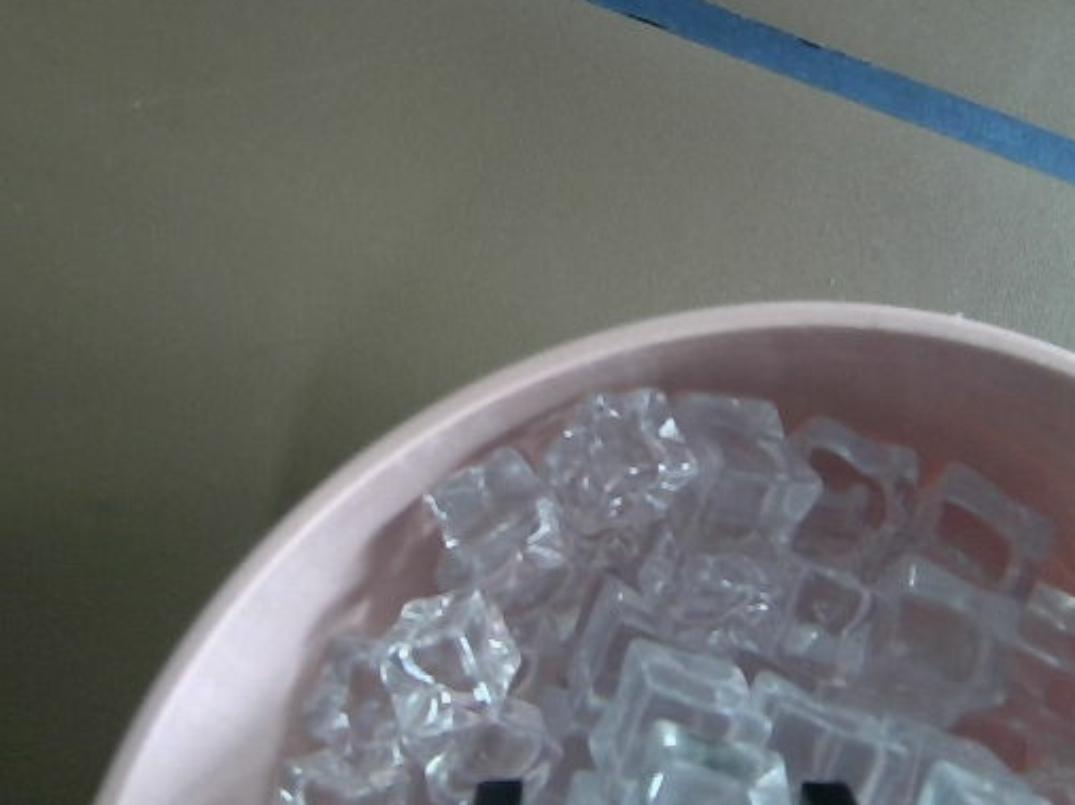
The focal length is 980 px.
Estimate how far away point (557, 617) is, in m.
0.180
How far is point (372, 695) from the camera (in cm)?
17.6
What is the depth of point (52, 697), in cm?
22.1
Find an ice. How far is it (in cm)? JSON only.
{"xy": [449, 668], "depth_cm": 17.3}
